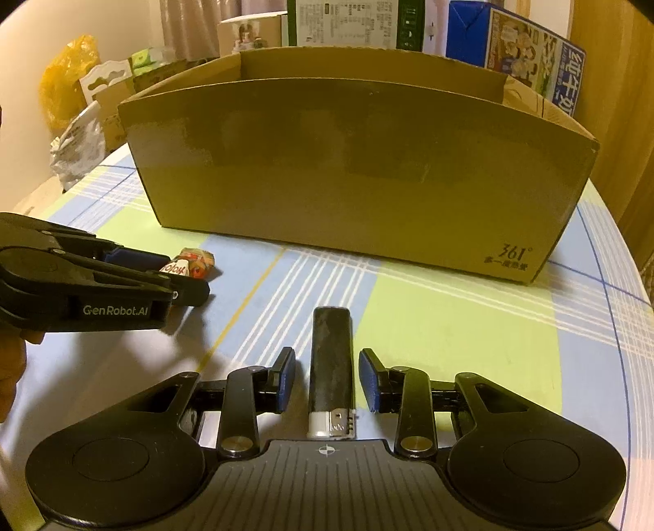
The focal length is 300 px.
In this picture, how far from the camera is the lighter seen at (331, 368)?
Looks like 5.4 in.
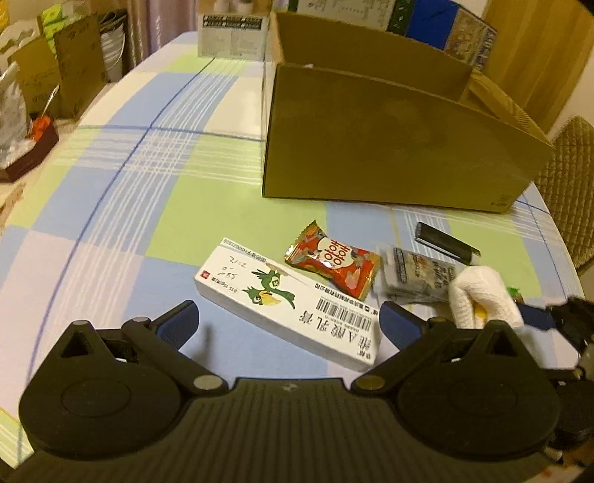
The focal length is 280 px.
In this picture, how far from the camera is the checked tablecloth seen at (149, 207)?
Looks like 9.0 in.
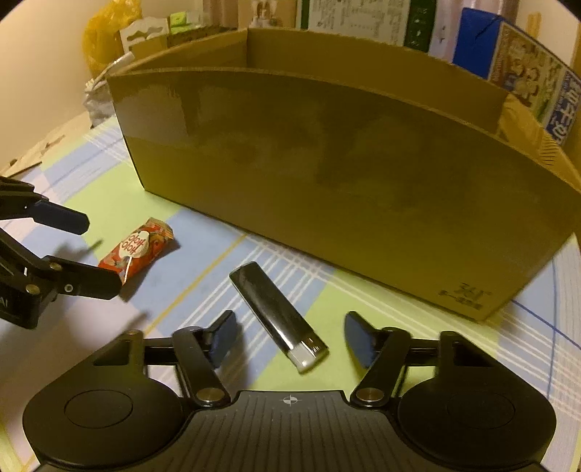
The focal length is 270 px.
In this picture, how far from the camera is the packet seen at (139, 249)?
Looks like 7.1 in.
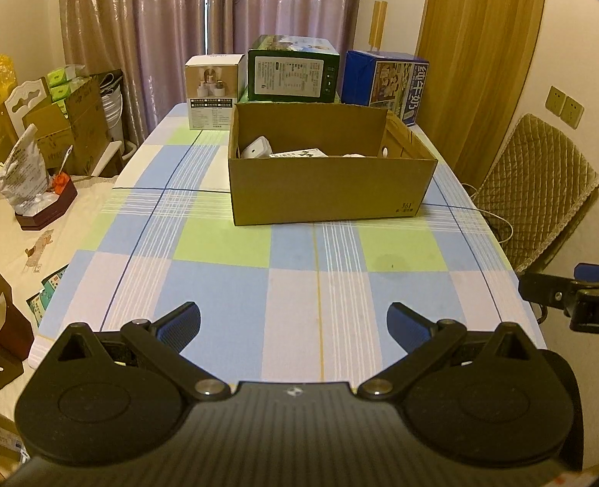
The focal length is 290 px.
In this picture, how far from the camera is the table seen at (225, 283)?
Looks like 15.2 in.
